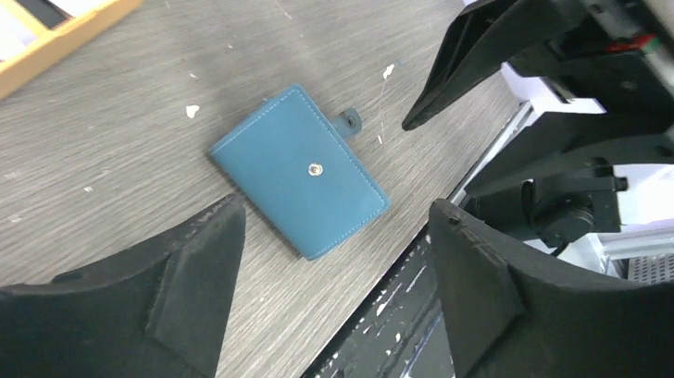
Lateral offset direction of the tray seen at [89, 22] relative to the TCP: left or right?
Left, that's it.

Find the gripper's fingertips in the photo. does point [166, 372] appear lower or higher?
Point [166, 372] is lower in the photo.

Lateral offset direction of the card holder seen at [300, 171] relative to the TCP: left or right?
Left, that's it.

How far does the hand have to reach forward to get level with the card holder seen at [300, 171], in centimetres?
Around 7.6 cm to go.

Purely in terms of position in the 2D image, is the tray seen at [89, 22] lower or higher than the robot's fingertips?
The tray seen at [89, 22] is higher in the 2D image.

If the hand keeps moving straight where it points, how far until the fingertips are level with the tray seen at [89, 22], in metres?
Approx. 0.111 m.

